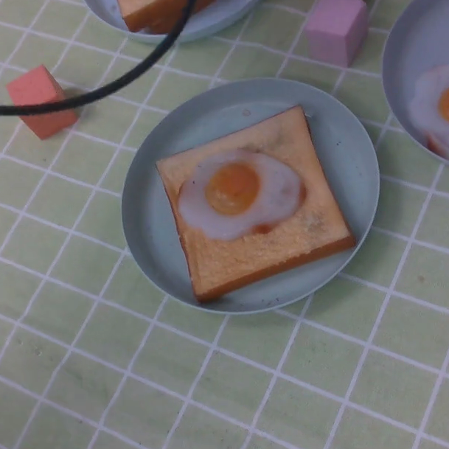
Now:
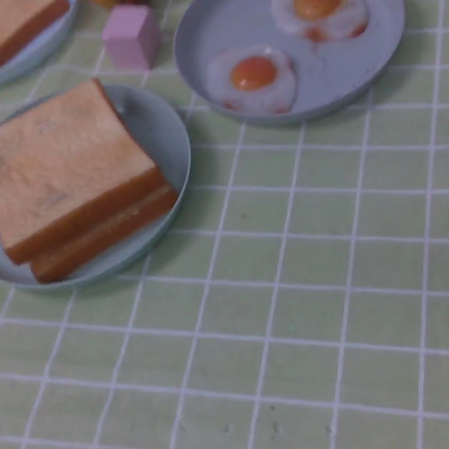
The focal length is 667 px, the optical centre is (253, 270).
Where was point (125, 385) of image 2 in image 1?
[264, 434]
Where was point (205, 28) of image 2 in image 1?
[424, 28]
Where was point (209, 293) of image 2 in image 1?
[366, 359]
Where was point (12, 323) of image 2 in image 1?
[164, 329]
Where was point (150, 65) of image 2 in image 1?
[350, 62]
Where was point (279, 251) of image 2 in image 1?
out of view
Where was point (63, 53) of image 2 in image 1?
[260, 19]
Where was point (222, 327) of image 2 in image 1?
[373, 402]
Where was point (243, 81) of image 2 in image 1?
out of view
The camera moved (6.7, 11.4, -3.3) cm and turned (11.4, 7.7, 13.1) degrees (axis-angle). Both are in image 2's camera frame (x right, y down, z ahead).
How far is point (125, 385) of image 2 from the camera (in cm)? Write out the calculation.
Match in image 1: (264, 434)
Lens distortion: small
Without the rotation = (264, 434) rotated by (-11.4, -7.7, -13.1) degrees = (228, 587)
Shift in y = 587 - 385 = 202 px
Pixels from centre = 587 - 270 = 317 px
Depth = (focal length * move down - pixels from centre * move ahead) / shift = (667 * 11.4 - 317 * (-3.3)) / 202 = (7603.8 - (-1046.1)) / 202 = 8649.9 / 202 = 42.8 cm
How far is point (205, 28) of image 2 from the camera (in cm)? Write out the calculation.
Match in image 1: (424, 28)
Lens distortion: small
Without the rotation = (424, 28) rotated by (-11.4, -7.7, -13.1) degrees = (285, 152)
Shift in y = 152 - 28 = 124 px
Pixels from centre = 152 - 270 = -118 px
Depth = (focal length * move down - pixels from centre * move ahead) / shift = (667 * 11.4 - (-118) * (-3.3)) / 124 = (7603.8 - 389.4) / 124 = 7214.4 / 124 = 58.2 cm
